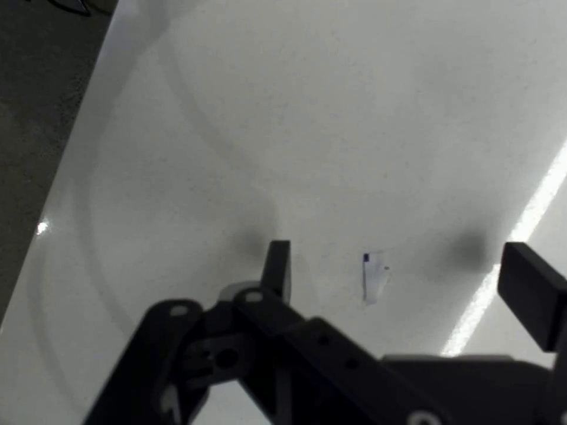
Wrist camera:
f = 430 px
Operator: Which is at a greater distance from the camera, the point at (41, 123) or the point at (121, 115)?
Robot: The point at (41, 123).
Operator: Next, the distance between the point at (430, 80) and the small white paper @ (374, 278).
Robot: 0.079 metres.
Operator: camera to the point at (195, 277) distance pls
Robot: 0.178 metres.
